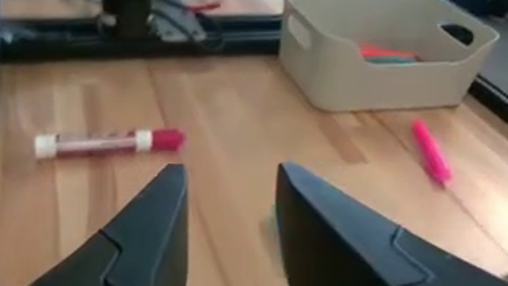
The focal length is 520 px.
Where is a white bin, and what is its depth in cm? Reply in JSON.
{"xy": [338, 19], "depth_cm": 60.0}
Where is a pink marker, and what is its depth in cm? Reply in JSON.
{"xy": [437, 167], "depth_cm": 44.0}
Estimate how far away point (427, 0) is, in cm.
60.5
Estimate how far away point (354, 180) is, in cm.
42.8
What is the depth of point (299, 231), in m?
0.09
